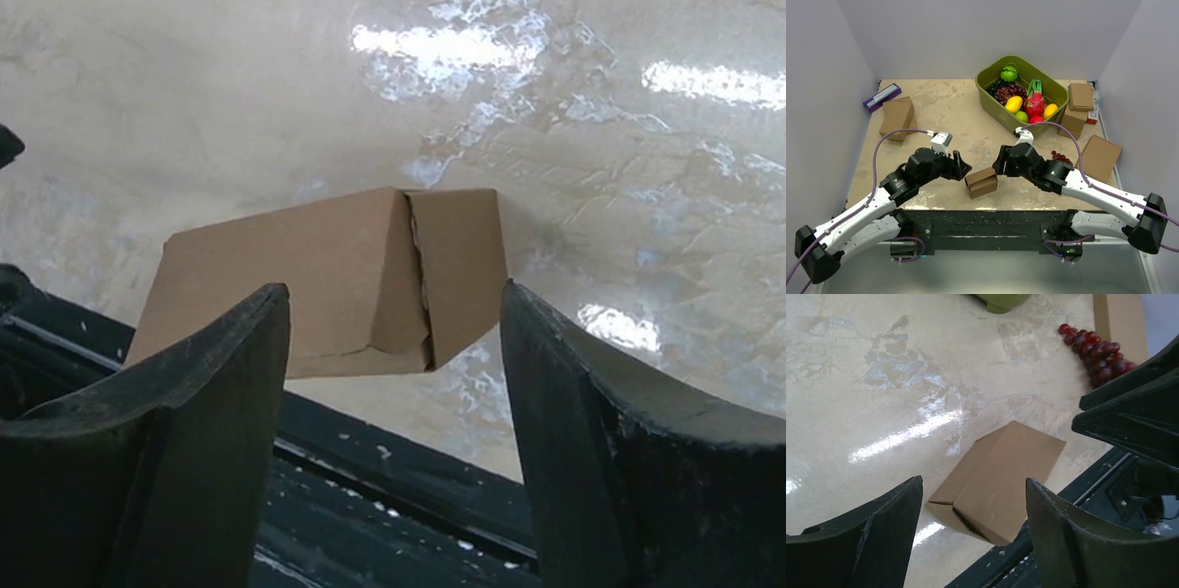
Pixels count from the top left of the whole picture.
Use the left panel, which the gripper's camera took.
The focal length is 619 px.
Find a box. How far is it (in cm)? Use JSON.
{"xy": [323, 283], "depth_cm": 19.7}
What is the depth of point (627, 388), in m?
0.082
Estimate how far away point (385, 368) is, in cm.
19.3
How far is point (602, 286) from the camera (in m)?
0.278
